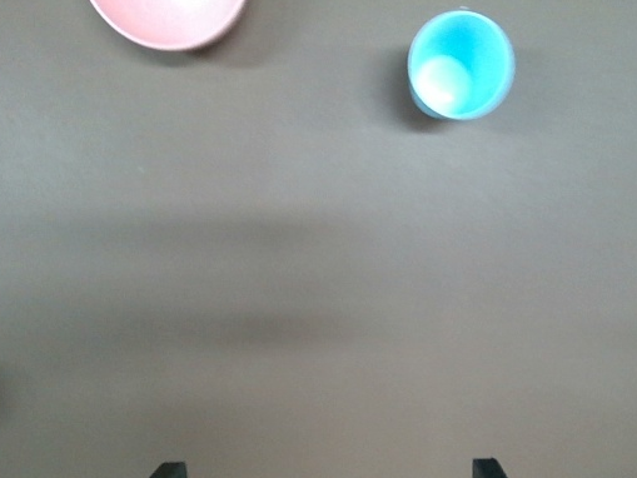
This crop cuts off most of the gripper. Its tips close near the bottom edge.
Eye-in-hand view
1. how far is the cup at column 459, row 63 off the gripper centerline, left or right (centimeters)? Answer in JSON. Use signs: + is right.
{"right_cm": 9.8}
2. Robot, how far up or down in your own frame do you need to shift to line up with the cup at column 459, row 63 (centimeters)? Answer in JSON. Positive means down.
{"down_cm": -22.9}
3. How far does the hand have to reach forward to get level with the cup at column 459, row 63 (centimeters)? Answer in JSON.
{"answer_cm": 29.4}
